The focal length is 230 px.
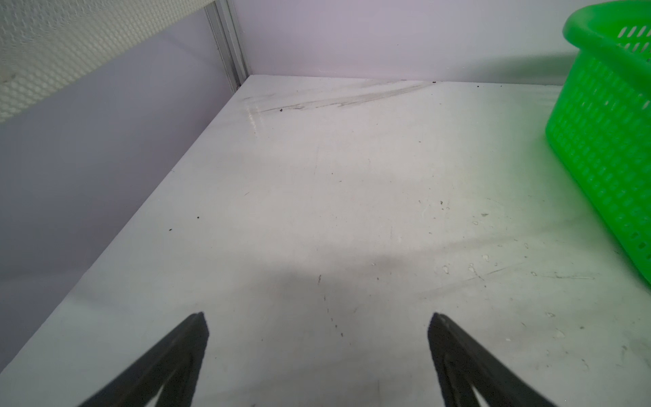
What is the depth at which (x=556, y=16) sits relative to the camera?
0.280m

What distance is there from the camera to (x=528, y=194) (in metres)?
0.206

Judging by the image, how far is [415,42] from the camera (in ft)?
1.109

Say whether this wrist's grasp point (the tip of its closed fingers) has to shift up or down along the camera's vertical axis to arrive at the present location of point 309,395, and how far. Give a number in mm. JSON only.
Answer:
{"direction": "down", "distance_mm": 59}

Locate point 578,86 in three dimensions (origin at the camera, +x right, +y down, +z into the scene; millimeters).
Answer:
(217, -89, 191)

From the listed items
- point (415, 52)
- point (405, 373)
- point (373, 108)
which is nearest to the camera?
point (405, 373)

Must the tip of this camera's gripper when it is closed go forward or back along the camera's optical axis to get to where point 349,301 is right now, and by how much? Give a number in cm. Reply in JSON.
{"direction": "forward", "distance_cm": 7.3}

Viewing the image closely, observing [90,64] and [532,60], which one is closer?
[90,64]

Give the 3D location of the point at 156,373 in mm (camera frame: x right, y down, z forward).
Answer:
(-49, 48, 69)

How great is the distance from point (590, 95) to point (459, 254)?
15.6 centimetres

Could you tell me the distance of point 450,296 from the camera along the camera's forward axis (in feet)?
0.533

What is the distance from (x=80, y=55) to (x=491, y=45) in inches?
16.96

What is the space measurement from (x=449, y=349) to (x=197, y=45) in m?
0.432

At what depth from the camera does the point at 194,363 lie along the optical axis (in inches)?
3.49

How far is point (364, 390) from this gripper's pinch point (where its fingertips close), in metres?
0.075

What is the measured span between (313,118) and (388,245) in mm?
196

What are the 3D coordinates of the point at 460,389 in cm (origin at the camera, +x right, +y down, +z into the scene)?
(5.0, 6.2, 8.0)

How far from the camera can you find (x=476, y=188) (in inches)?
8.50

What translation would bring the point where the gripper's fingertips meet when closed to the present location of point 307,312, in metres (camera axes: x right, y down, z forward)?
(-0.008, 0.025, 0.071)

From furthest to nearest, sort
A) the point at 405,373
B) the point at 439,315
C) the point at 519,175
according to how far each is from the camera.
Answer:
the point at 519,175
the point at 405,373
the point at 439,315

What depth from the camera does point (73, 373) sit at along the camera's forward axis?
0.512 feet

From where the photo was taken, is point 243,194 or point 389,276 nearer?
point 389,276

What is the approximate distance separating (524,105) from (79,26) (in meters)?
0.408

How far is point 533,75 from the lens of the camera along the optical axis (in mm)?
324

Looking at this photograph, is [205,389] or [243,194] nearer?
[205,389]

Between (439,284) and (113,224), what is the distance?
31.9 centimetres

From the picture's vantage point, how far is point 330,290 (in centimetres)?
17.3
